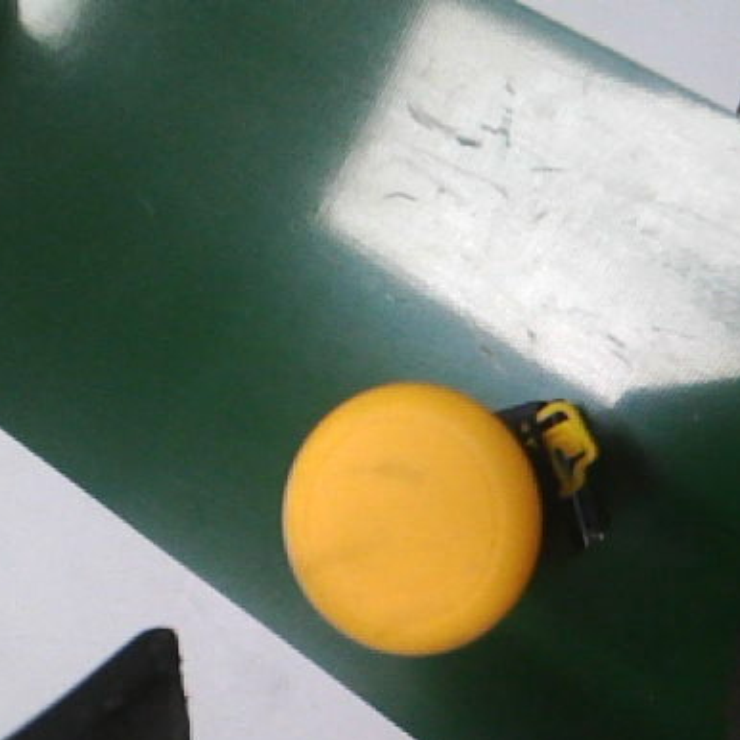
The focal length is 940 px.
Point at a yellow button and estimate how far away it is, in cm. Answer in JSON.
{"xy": [411, 516], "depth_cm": 13.5}
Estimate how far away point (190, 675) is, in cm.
29.8
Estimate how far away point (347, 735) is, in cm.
28.6
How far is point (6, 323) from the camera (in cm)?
23.3
